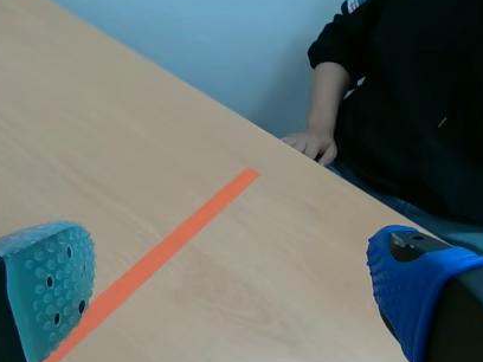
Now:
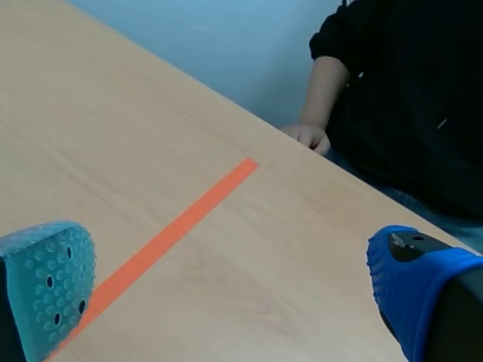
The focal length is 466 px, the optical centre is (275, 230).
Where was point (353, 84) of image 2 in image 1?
[355, 89]
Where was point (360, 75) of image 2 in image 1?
[361, 79]
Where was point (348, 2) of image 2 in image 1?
[351, 9]
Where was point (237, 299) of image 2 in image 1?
[237, 308]
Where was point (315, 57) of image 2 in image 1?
[315, 65]
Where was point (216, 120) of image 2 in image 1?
[216, 129]
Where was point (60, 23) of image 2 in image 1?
[63, 32]
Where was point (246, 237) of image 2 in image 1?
[246, 246]
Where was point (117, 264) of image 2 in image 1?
[118, 272]
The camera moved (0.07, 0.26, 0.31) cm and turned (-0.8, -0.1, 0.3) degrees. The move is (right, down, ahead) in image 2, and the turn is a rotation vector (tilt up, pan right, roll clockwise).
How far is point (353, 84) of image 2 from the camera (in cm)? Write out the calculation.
Match in image 1: (355, 89)
Lens distortion: small
Corrected for the turn = (355, 89) rotated by (0.8, 0.1, -0.3) degrees = (355, 81)
Disparity in y = 81 − 84 = -3 px, too small to triangulate
Estimated depth ≈ 88.5 cm
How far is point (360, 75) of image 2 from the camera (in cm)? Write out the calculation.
Match in image 1: (361, 79)
Lens distortion: small
Corrected for the turn = (361, 79) rotated by (0.8, 0.1, -0.3) degrees = (361, 71)
Disparity in y = 71 − 75 = -4 px, too small to triangulate
Estimated depth ≈ 89.1 cm
